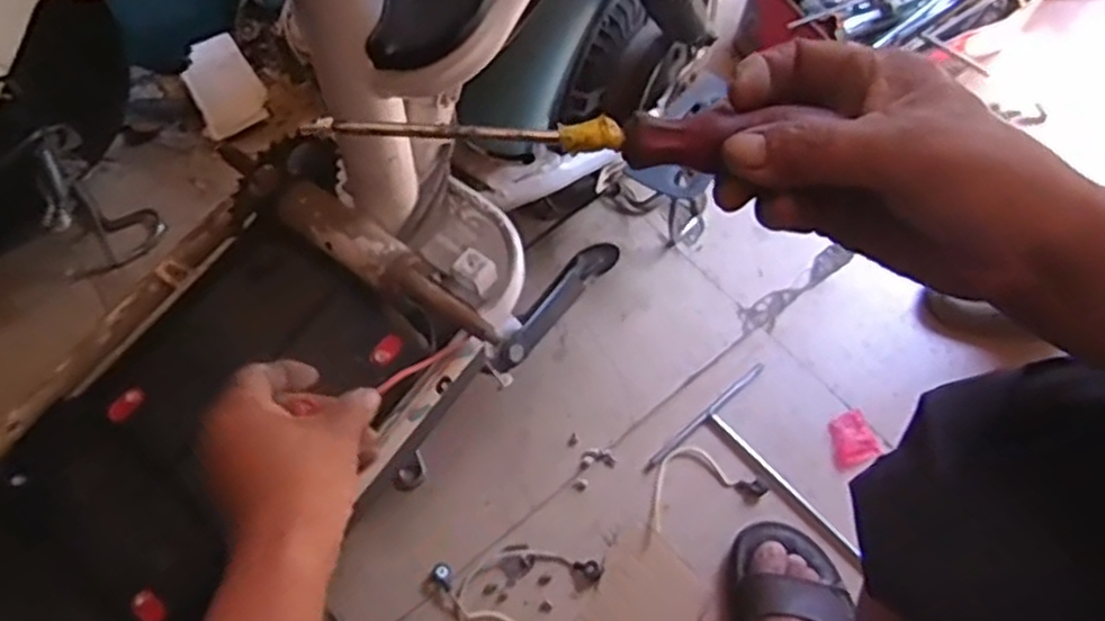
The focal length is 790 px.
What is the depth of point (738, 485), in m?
0.851
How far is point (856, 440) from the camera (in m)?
0.876
